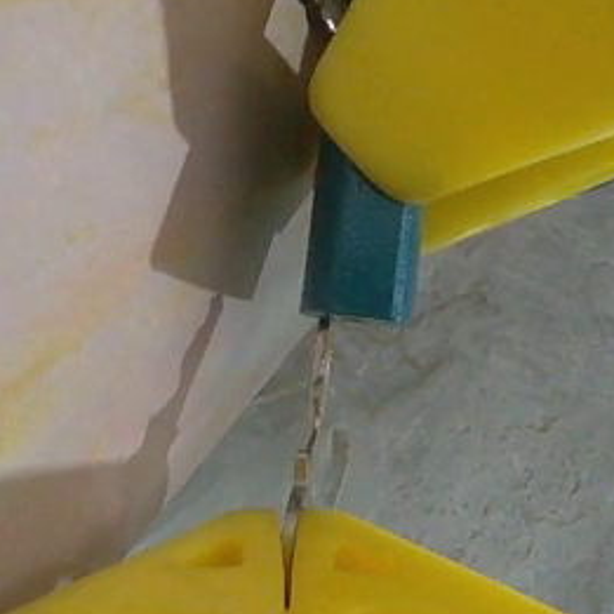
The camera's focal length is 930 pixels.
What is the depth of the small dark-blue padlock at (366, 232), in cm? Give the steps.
Real size ≈ 1.0 cm
Opposite edges: (312, 226), (419, 239)
Size in the image = √((419 - 312)² + (239 - 226)²) = 108 px
Depth = focal length × real size / size in the image = 930 × 1.0 / 108 = 8.6 cm
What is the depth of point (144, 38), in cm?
7.2
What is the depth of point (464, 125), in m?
0.08
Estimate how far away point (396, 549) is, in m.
0.08
